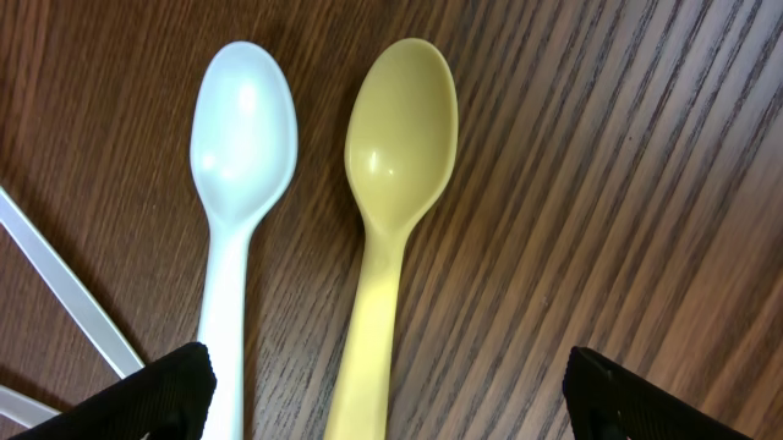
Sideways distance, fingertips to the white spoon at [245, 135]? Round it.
left by 0.04 m
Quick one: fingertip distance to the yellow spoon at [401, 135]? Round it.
0.06 m
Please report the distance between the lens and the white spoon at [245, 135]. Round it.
0.12 m
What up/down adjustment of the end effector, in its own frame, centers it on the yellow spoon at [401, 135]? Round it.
up by 0.04 m
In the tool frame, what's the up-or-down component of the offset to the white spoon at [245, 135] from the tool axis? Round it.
up by 0.04 m
